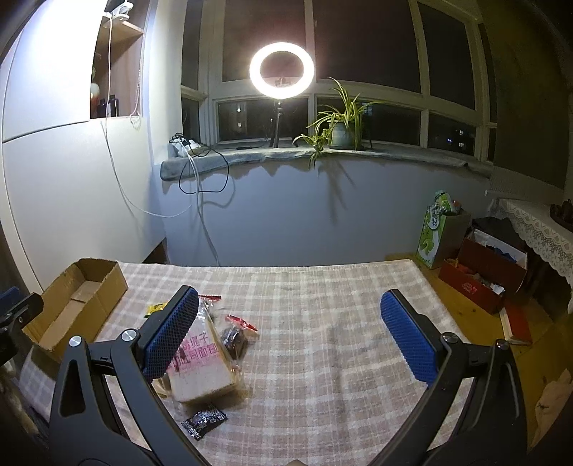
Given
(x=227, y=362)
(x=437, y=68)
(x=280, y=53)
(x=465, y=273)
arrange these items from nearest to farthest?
(x=227, y=362), (x=465, y=273), (x=280, y=53), (x=437, y=68)

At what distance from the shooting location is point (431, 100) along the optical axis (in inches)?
48.85

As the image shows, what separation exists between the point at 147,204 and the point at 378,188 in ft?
2.92

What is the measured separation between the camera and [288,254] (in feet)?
2.92

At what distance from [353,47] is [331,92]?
0.44 m

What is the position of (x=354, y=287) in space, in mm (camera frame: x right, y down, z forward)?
(122, 113, 384)

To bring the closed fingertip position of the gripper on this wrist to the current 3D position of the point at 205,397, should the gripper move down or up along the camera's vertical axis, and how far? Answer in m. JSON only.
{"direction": "down", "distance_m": 0.154}

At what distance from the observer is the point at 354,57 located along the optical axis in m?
1.18

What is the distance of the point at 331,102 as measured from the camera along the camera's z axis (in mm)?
1313

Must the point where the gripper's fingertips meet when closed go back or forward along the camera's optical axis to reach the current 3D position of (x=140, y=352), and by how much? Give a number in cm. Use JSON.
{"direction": "back", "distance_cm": 7.3}

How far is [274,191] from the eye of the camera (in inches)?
31.13

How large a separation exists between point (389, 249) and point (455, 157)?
1201mm

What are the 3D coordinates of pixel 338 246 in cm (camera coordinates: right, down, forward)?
(20.6, 8.0, 87.7)

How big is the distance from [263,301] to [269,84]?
82.7 centimetres

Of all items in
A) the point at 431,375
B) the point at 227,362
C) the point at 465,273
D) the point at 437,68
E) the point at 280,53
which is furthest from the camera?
the point at 437,68

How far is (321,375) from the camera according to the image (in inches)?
8.97

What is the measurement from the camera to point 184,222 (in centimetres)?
84.3

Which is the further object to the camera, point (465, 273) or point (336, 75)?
point (336, 75)

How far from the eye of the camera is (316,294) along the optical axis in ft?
1.23

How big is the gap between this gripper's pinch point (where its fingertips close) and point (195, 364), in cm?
17.5

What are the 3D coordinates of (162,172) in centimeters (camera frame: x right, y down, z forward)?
(-49.2, -20.9, 74.8)

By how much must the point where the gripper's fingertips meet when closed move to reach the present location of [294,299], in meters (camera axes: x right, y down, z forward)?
(0.011, 0.090, 0.236)

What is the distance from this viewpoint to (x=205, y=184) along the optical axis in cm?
77.8

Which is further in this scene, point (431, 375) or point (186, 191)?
point (186, 191)

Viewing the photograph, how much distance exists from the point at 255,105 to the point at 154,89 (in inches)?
32.29

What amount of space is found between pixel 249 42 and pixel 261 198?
1.24 metres
